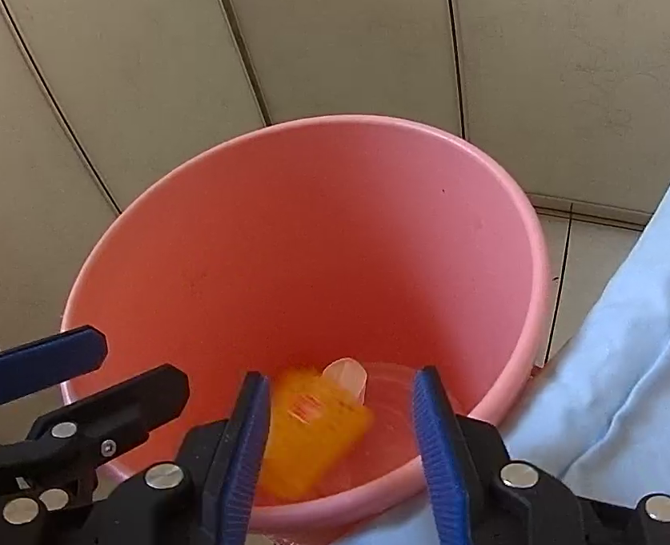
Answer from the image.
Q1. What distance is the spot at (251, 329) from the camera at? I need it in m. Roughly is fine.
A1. Depth: 0.35 m.

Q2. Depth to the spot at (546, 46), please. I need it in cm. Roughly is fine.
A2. Looks like 58 cm.

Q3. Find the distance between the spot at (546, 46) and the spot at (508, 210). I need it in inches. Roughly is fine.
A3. roughly 20 in

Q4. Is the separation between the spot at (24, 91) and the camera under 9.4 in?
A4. No

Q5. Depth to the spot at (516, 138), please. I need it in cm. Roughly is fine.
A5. 72 cm.

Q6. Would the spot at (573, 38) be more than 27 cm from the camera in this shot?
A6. Yes

